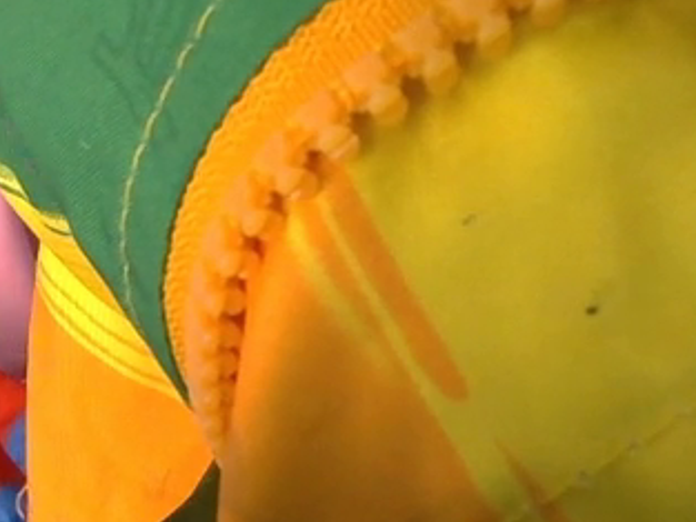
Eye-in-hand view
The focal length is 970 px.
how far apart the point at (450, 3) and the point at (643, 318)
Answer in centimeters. 2.8 cm
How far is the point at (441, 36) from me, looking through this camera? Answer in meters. 0.074 m
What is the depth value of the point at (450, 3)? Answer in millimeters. 74 mm
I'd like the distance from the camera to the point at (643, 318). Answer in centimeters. 7.5 cm
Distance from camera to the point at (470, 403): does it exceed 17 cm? No
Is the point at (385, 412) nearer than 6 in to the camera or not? Yes
